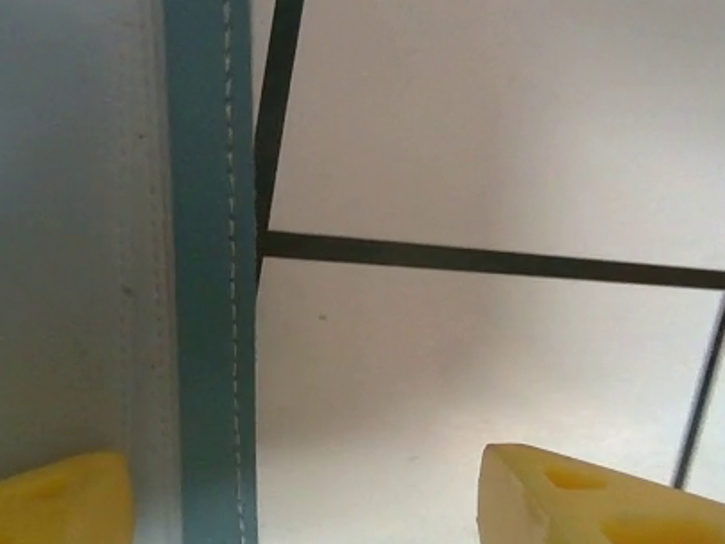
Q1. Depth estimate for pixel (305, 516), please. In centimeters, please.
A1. 12 cm

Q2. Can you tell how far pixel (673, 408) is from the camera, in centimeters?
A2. 15 cm

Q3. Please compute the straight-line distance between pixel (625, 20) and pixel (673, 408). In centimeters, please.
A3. 8 cm

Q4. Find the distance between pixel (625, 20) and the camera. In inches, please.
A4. 5 in

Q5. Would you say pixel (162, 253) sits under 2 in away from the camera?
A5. no

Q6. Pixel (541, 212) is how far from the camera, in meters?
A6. 0.12 m

